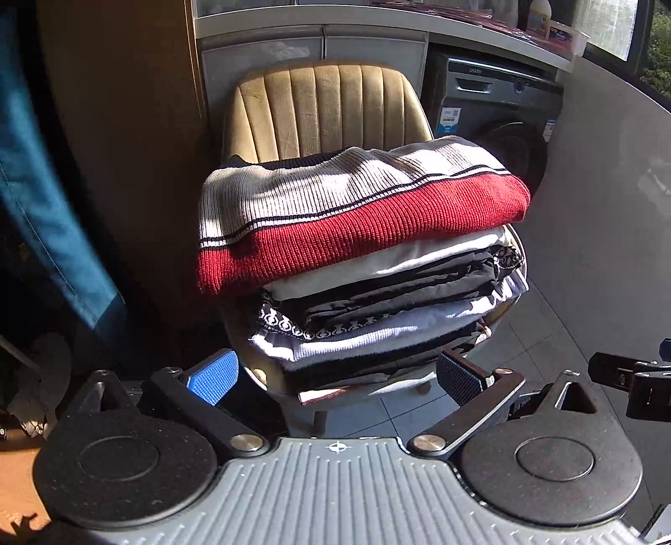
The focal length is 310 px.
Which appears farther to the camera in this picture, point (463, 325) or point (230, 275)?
point (463, 325)

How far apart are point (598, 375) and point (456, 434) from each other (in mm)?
346

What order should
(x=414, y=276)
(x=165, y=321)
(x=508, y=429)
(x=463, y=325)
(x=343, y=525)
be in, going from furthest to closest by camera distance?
1. (x=165, y=321)
2. (x=463, y=325)
3. (x=414, y=276)
4. (x=508, y=429)
5. (x=343, y=525)

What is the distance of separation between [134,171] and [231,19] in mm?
373

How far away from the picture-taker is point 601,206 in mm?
819

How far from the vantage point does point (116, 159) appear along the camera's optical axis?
503 millimetres

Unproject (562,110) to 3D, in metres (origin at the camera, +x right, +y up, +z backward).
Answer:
(0.853, 0.640, -0.827)

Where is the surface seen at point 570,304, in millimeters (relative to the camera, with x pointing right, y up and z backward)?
(1011, -110, -1081)

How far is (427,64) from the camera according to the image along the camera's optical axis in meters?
0.658

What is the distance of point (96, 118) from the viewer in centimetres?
41.6

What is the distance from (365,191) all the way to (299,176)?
9.9cm

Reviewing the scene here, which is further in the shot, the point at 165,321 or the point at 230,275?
the point at 165,321

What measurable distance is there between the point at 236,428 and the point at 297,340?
0.363 metres

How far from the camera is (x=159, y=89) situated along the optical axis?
0.445 m

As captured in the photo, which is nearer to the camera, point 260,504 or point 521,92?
point 260,504

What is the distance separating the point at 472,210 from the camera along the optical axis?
1.339 ft

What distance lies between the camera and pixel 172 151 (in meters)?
0.555

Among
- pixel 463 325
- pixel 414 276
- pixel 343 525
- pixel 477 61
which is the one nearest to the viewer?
pixel 343 525

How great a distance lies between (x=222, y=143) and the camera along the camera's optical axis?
55.0 centimetres

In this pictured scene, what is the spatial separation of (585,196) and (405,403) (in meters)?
1.011

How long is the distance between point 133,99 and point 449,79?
72.3cm

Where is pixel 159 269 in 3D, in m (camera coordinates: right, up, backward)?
(-0.486, 0.027, -0.758)

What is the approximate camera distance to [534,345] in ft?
3.513
